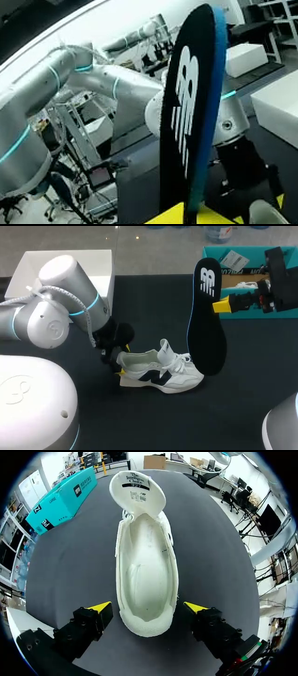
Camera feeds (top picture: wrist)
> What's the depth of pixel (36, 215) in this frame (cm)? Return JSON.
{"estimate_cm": 284}
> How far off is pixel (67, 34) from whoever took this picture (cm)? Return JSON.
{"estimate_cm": 447}
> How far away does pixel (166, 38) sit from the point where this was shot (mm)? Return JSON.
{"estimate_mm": 1627}
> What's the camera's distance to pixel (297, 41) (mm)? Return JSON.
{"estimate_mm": 3377}
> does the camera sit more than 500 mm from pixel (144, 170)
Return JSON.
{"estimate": true}
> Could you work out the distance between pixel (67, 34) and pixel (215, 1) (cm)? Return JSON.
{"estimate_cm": 328}
